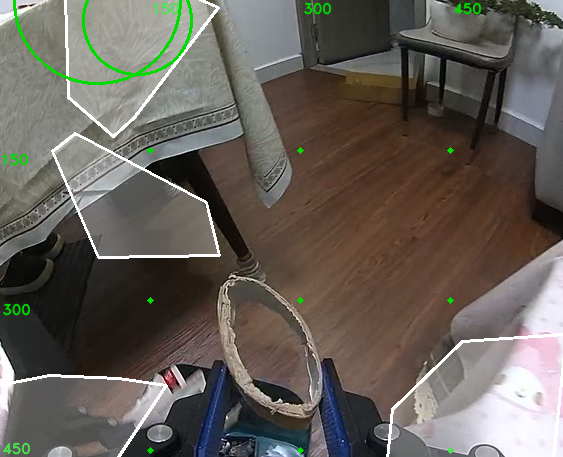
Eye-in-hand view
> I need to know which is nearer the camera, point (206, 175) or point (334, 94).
point (206, 175)
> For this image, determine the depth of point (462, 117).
141.4cm
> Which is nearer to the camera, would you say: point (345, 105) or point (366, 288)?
point (366, 288)
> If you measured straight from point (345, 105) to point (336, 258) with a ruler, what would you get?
98.8cm
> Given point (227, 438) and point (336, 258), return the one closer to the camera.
point (227, 438)
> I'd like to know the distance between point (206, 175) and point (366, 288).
44.8cm
